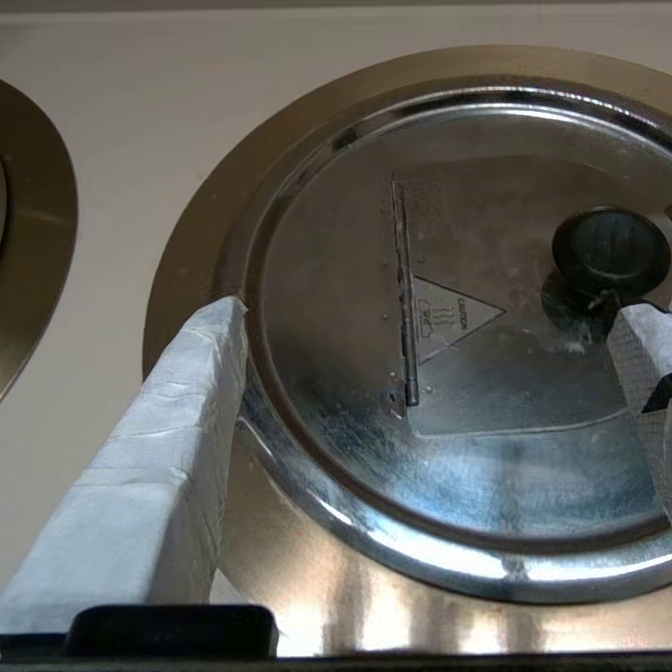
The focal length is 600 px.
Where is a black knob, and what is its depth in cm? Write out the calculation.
Position in the image: (609, 245)
Edge pixels: (551, 246), (669, 261)
Size in pixels = √((669 − 551)² + (261 − 246)²) = 119 px
Actual size ≈ 4.2 cm
Distance = focal length × actual size ÷ size in pixels = 600 × 4.2 ÷ 119 = 21.2 cm
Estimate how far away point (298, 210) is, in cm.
26.8
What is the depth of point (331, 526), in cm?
20.3
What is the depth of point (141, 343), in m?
0.25
